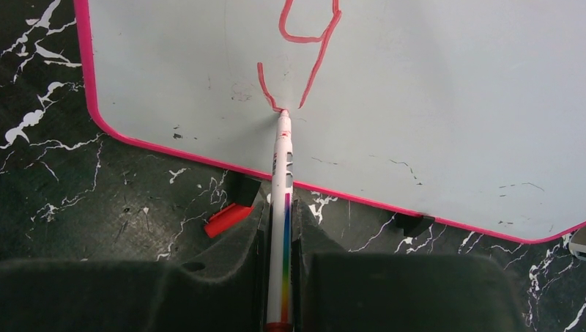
The point at (x=132, y=152) sits 9 inches from the camera.
Measured from the camera, the closer of the point at (x=422, y=188) and the point at (x=90, y=64) is the point at (x=90, y=64).
The z-distance from the camera to the point at (x=503, y=73) is 7 inches.
